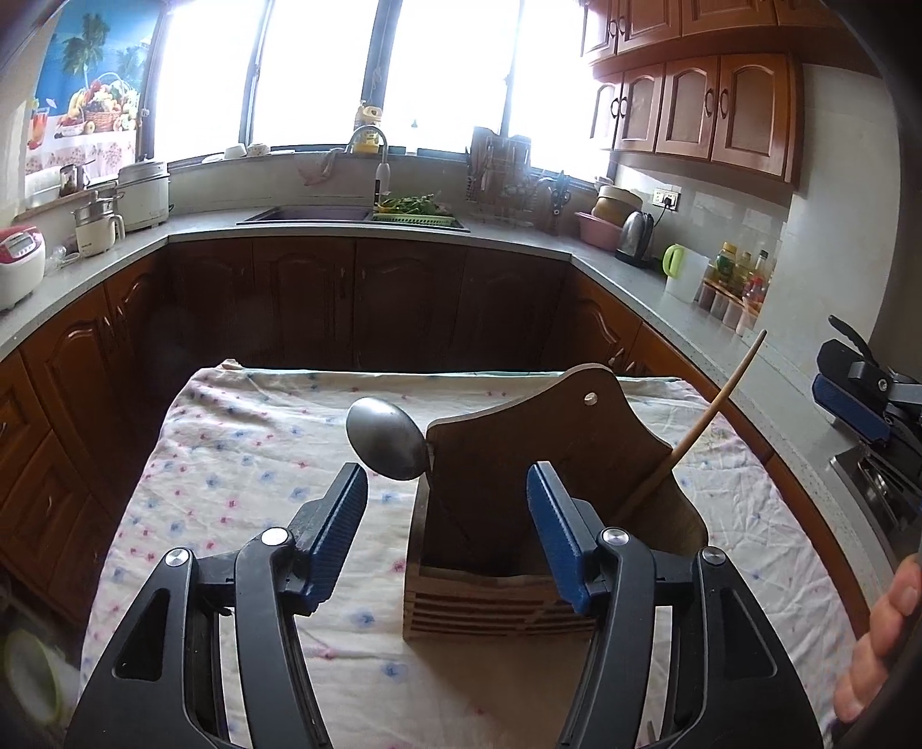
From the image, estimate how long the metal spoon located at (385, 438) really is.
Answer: 3.5 cm
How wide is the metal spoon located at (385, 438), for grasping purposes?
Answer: 2.4 cm
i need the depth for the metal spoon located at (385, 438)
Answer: 12.1 cm
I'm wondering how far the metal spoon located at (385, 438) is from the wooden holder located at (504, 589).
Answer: 8.4 cm
